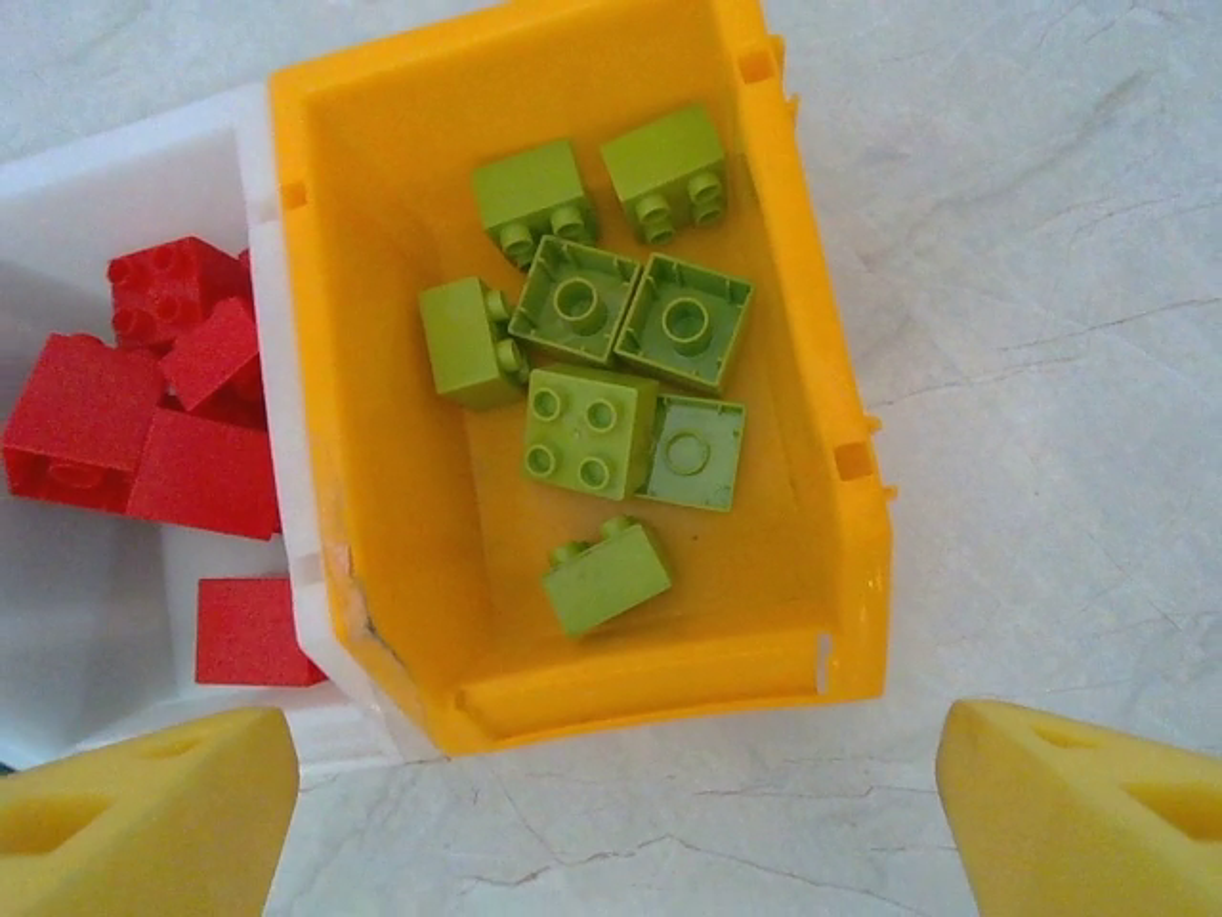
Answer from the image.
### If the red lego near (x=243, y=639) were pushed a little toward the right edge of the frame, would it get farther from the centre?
no

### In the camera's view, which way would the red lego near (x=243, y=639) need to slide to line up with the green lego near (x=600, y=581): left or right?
right

